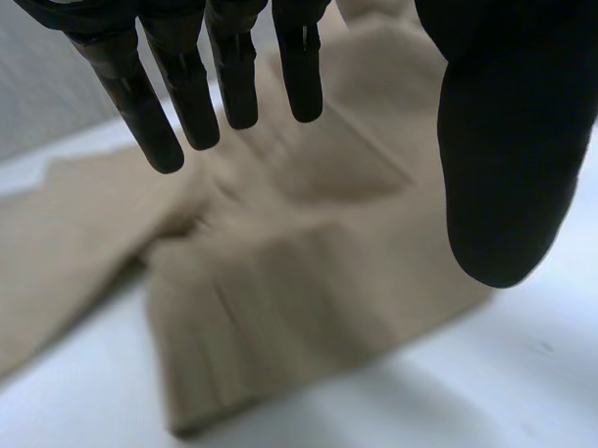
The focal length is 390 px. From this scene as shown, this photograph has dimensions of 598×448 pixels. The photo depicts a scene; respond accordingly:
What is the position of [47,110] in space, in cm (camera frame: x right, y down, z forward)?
(-43.0, -19.4, 66.0)

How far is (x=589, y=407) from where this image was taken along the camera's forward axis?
0.832ft

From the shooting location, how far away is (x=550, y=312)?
31.3cm

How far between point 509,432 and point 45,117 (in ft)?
2.546

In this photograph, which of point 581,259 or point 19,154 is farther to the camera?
point 19,154

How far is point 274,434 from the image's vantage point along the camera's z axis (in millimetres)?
264

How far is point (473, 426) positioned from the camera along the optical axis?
25.4cm

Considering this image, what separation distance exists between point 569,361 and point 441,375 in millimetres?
95

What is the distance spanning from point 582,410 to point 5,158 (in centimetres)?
82.3

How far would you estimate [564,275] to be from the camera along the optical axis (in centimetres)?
33.9

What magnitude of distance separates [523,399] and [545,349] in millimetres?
49

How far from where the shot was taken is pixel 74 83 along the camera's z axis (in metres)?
0.671

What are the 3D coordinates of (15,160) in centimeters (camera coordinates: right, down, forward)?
(-47.8, -10.7, 65.0)

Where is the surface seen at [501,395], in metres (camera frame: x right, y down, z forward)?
(0.144, 0.122, 0.267)

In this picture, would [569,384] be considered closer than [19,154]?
Yes

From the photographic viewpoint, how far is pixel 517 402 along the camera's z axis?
262mm

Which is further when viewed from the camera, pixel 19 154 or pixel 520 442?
pixel 19 154

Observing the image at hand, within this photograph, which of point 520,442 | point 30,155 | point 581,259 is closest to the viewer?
point 520,442

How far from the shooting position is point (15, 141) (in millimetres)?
649

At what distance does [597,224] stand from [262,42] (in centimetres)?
71.5

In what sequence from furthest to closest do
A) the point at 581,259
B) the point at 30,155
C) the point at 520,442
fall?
the point at 30,155, the point at 581,259, the point at 520,442

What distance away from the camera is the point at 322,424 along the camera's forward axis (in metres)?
0.264

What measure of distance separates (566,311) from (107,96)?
759mm
